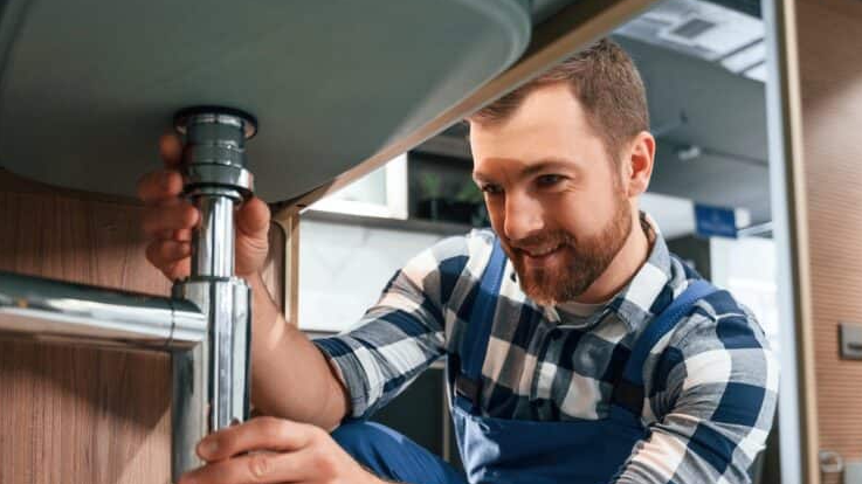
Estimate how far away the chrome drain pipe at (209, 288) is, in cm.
48.0
